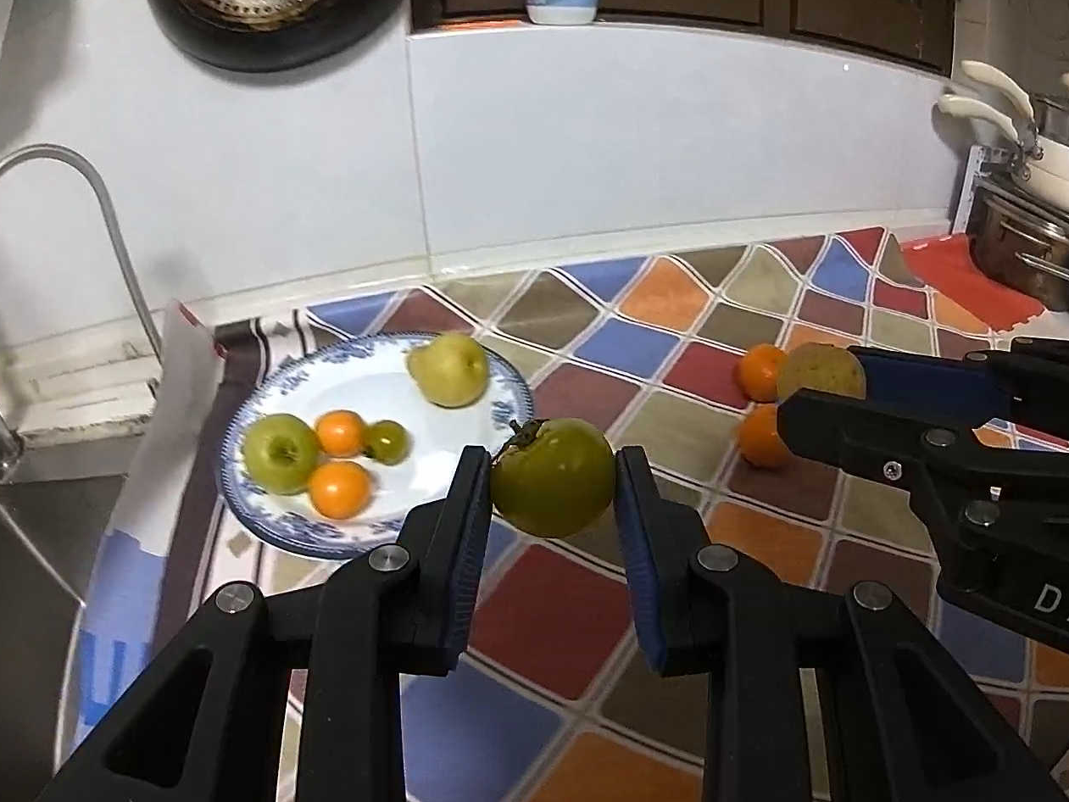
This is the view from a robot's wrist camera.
[request] If a lamp at the camera lit two equally pale objects, which would get more light, the yellow-green pear or the green persimmon?
[reply] the green persimmon
[request] Which is horizontally closer to the left edge of the image, the green apple or the yellow-green pear?
[reply] the green apple
[request] If both were the same real size, which would look bigger in the photo: the green persimmon or the yellow-green pear?
[reply] the green persimmon
[request] If a pan meant to centre the green apple went the right way but far too far, which edge of the view would the green apple drift toward, left or right?
[reply] right
[request] Which of the green persimmon or the yellow-green pear would need the larger backdrop to be photographed in full?
[reply] the yellow-green pear
